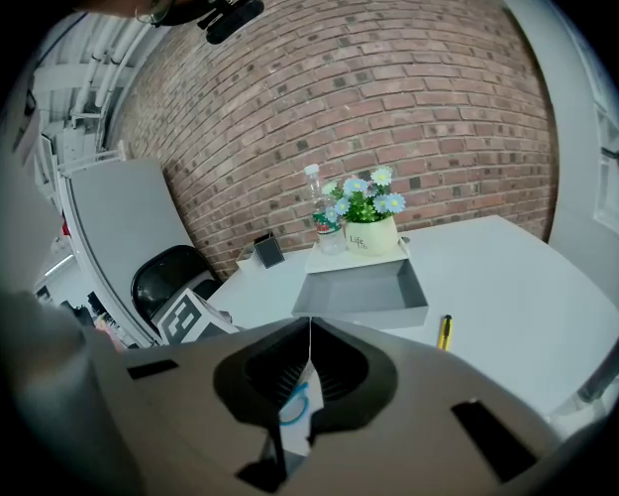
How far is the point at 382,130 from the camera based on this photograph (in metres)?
0.394

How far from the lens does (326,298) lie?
0.349 m

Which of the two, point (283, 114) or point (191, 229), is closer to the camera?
point (283, 114)

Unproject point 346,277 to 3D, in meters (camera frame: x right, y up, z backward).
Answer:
(0.091, -0.073, -0.364)

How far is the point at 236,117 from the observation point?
1.522 feet

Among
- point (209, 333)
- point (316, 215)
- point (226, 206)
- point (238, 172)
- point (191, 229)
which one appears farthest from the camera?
point (191, 229)

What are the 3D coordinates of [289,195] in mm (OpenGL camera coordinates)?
(-81, 211, -584)

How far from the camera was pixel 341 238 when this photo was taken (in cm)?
37.4

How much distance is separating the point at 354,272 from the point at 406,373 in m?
0.317

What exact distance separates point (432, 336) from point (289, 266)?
488 millimetres

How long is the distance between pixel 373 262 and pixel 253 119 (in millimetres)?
666

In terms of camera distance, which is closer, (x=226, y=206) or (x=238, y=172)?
(x=238, y=172)

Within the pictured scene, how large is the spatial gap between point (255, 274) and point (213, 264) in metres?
0.515

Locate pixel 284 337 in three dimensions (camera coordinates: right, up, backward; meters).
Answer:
(-0.014, -0.049, -0.075)

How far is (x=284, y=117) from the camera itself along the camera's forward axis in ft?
1.444

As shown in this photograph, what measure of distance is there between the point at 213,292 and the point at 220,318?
0.784 meters

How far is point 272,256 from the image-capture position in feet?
1.988

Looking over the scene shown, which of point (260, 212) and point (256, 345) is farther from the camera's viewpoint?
point (260, 212)

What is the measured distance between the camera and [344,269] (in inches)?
13.79

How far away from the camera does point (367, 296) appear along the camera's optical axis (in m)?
0.312

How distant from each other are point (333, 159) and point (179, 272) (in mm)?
865

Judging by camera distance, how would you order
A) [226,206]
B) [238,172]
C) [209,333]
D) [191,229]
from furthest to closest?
[191,229] → [226,206] → [238,172] → [209,333]

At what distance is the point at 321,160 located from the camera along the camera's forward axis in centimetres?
49.3
